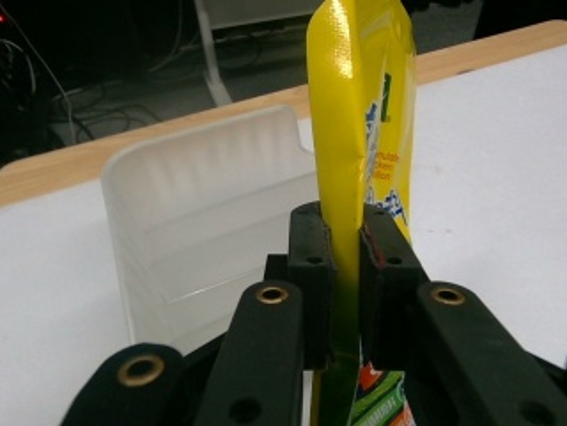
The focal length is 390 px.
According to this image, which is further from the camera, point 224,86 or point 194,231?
point 224,86

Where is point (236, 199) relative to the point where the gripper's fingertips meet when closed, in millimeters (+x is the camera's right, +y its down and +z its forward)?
(-43, -16, 127)

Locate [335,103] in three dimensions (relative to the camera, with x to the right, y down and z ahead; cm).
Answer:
(1.2, -2.4, 8.5)

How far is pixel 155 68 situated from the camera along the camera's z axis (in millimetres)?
1716

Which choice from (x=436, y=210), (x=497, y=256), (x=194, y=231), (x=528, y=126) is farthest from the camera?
(x=528, y=126)

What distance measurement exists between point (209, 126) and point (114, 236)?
9.2 centimetres

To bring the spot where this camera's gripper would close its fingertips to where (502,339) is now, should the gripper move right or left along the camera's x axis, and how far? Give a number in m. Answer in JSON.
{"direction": "right", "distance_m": 0.019}

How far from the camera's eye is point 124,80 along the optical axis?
1.618 m

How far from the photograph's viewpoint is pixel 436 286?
7.3 cm

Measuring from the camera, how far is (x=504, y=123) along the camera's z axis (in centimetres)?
37.6

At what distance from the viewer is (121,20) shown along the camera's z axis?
1366 millimetres

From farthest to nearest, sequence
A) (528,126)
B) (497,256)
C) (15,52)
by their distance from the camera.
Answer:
(15,52), (528,126), (497,256)

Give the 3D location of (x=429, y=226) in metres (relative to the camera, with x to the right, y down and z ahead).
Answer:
(0.114, 0.010, 0.294)

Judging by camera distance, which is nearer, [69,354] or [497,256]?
[69,354]

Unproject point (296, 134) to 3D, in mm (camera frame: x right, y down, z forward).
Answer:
(10, -55, 270)

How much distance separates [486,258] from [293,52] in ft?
5.668

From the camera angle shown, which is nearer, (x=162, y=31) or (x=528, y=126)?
(x=528, y=126)

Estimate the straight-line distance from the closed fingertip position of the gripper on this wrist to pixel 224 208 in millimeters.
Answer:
133

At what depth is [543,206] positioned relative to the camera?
30.1 cm

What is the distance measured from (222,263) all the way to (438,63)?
420 mm

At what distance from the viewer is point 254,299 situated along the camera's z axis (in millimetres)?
70

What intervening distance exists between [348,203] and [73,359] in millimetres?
230

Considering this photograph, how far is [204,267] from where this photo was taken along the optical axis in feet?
0.709

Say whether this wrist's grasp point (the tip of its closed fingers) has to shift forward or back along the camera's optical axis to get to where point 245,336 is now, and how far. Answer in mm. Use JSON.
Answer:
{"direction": "back", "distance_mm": 53}

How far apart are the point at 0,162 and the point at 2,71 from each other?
302 millimetres

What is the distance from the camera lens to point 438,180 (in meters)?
0.327

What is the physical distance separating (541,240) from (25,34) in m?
1.786
